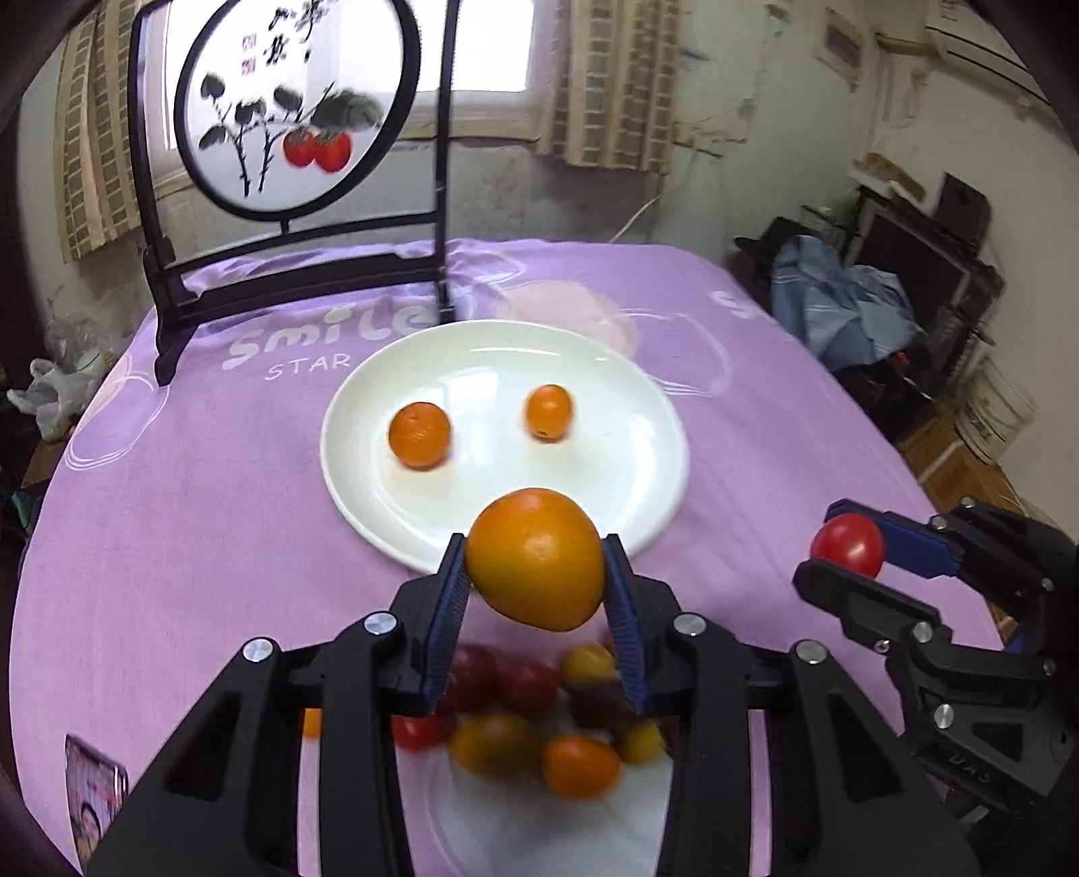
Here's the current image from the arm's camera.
Is the orange fruit seen at (537,560) closer to the camera than the white plate seen at (628,419)? Answer closer if so, farther if not.
Answer:
Closer
As the frame is displayed, does the white plate seen at (628,419) sit down or up from the orange fruit seen at (537,560)?
Answer:
Up
Does the orange fruit seen at (537,560) have a width above 6.5 centimetres?
Answer:
No
